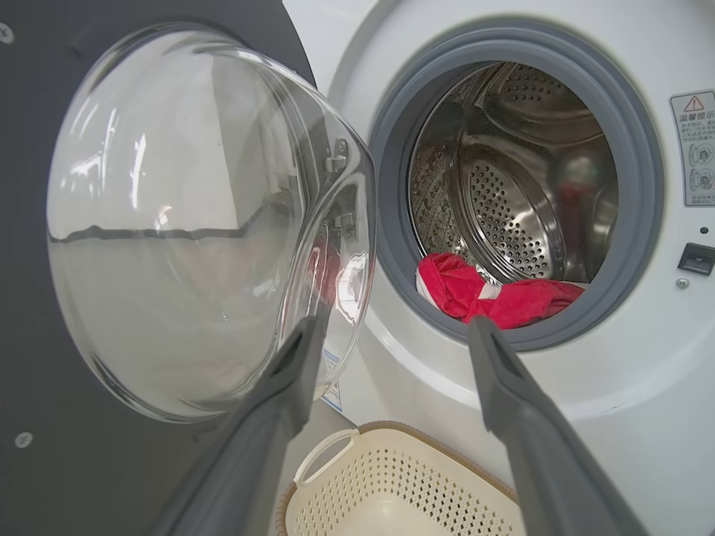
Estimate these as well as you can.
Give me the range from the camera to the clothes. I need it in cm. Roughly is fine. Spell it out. forty-six centimetres
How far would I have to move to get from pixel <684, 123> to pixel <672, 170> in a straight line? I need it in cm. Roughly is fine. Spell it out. three centimetres
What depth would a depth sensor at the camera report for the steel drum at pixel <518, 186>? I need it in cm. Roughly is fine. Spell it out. sixty-nine centimetres
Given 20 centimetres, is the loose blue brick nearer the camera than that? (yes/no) not in frame
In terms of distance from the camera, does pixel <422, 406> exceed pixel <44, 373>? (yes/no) yes
